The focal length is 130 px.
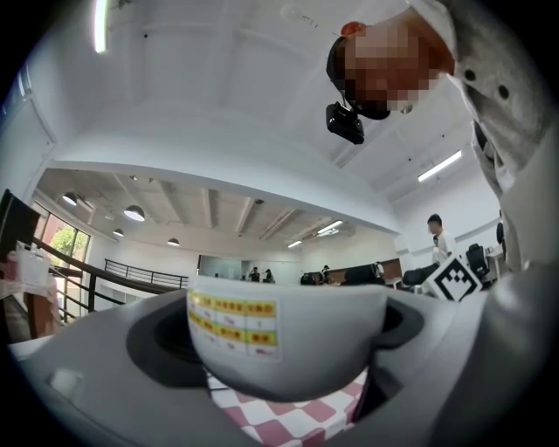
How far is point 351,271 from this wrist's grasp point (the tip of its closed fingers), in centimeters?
169.5

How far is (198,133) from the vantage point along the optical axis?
1.63m

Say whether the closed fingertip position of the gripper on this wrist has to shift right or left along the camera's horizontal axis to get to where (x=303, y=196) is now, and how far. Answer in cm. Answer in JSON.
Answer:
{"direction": "right", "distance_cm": 34.3}

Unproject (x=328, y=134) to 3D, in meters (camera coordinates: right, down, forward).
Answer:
(1.031, -1.934, 2.472)

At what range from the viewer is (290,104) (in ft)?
6.29

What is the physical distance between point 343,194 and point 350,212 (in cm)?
43.6

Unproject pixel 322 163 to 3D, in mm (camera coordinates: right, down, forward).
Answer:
(920, -1337, 2730)

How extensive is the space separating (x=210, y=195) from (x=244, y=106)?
3323mm

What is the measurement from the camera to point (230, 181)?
1.58m

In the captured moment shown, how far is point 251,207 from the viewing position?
4774 millimetres

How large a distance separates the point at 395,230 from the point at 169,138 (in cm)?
585.1

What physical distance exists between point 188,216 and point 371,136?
24.260 feet

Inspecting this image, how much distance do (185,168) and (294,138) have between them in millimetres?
2255

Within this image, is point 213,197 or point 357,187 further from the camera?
point 213,197

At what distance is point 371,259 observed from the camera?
471.6 centimetres

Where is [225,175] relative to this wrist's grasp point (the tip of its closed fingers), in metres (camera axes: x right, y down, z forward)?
(-0.729, -0.671, 1.473)

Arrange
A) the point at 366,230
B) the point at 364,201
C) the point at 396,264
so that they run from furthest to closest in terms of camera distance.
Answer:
the point at 366,230, the point at 396,264, the point at 364,201

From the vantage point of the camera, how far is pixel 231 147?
1796 mm

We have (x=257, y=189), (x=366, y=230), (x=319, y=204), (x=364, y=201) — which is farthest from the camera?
(x=366, y=230)

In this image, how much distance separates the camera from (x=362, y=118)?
2.00 meters

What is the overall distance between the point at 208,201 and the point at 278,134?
11.312ft

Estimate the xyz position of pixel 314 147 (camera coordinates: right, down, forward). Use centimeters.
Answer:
(76.1, -177.2, 280.2)

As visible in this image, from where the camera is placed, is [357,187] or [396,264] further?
[396,264]

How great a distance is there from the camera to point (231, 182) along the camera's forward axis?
1592 mm

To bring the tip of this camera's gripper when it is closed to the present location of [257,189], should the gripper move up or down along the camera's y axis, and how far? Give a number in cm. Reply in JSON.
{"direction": "up", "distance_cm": 50.7}

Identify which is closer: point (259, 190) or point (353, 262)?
point (259, 190)

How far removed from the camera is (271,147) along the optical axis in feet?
7.13
